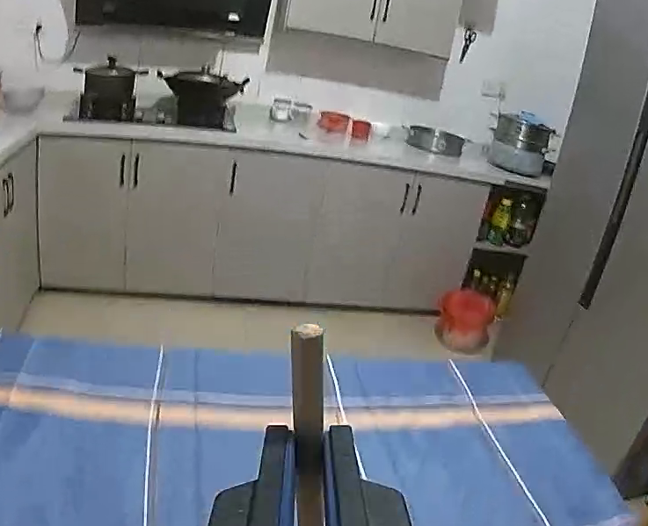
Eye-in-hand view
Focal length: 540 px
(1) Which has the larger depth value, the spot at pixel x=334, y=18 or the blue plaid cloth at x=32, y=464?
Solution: The spot at pixel x=334, y=18
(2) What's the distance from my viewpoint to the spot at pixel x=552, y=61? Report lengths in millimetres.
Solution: Approximately 2719 millimetres
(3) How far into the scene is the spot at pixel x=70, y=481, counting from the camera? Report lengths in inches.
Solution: Approximately 16.7 inches
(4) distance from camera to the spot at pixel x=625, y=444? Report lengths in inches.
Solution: Approximately 57.7 inches
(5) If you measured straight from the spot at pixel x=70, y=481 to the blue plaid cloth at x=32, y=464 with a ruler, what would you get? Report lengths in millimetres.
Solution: Approximately 45 millimetres
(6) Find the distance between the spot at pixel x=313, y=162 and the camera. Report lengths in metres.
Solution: Approximately 2.155 metres
